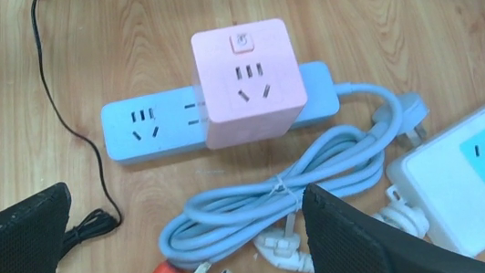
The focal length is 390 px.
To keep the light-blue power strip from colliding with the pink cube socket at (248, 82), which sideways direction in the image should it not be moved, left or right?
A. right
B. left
A
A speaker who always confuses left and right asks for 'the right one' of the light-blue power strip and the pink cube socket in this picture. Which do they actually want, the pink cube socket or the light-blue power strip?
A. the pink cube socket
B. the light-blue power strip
B
